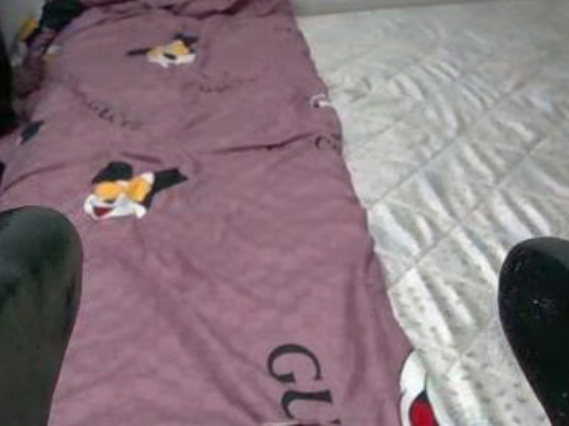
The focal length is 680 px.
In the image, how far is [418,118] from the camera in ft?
3.154

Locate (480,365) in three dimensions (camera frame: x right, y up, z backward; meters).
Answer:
(0.161, -0.126, -0.565)

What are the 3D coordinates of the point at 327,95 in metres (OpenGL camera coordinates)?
(0.064, 0.181, -1.042)

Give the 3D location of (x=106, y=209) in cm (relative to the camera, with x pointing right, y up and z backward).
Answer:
(-19.9, 0.4, -74.6)

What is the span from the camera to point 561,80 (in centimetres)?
105.8

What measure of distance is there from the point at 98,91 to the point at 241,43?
0.915ft

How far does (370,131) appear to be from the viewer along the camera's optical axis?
932mm

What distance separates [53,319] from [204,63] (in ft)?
3.395

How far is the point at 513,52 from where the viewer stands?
1171mm

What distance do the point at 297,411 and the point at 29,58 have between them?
3.322ft

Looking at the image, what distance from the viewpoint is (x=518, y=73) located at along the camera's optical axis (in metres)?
1.083

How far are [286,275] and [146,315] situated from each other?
0.132 meters

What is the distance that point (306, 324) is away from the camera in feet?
1.880

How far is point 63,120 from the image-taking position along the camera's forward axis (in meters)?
0.929

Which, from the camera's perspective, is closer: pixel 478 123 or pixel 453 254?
pixel 453 254

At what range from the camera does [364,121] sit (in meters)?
0.958

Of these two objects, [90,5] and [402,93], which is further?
[90,5]

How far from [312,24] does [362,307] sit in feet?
2.881

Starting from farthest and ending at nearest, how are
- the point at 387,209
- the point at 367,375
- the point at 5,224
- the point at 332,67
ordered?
the point at 332,67 > the point at 387,209 > the point at 367,375 > the point at 5,224

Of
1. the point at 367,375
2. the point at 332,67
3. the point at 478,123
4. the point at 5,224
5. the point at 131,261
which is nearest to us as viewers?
the point at 5,224

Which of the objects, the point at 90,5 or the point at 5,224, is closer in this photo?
the point at 5,224

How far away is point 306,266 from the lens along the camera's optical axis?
635 millimetres

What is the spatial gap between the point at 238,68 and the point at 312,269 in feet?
1.735
